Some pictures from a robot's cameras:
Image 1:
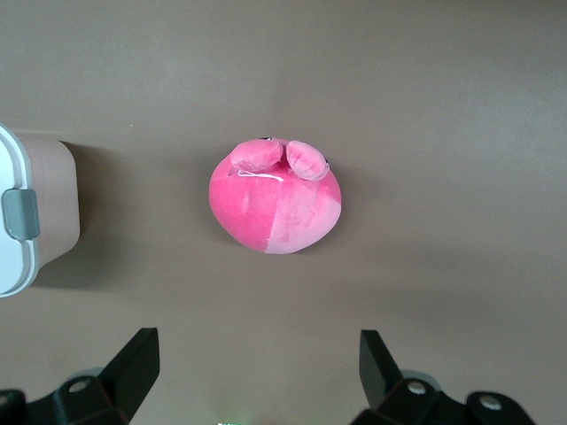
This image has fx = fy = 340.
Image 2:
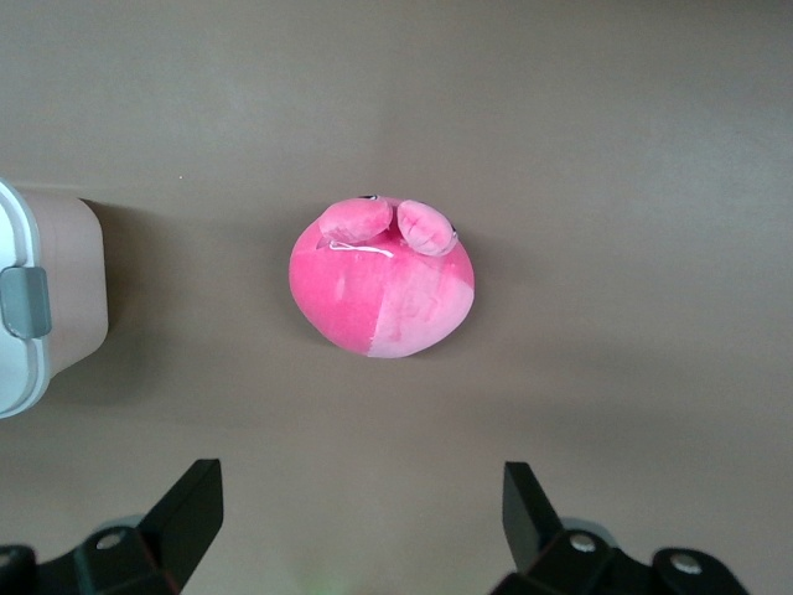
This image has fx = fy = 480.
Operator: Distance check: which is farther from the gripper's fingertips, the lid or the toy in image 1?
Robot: The lid
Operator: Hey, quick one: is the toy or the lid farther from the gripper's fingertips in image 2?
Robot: The lid
